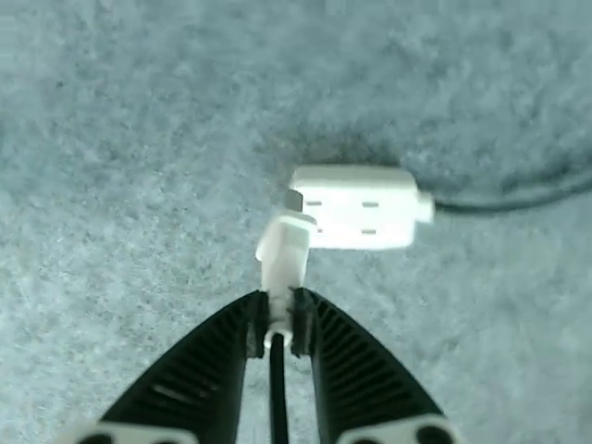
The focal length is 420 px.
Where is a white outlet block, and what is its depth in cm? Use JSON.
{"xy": [356, 205], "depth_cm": 16.5}
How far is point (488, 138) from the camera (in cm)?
16.7
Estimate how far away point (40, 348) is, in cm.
22.7
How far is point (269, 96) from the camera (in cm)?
16.4
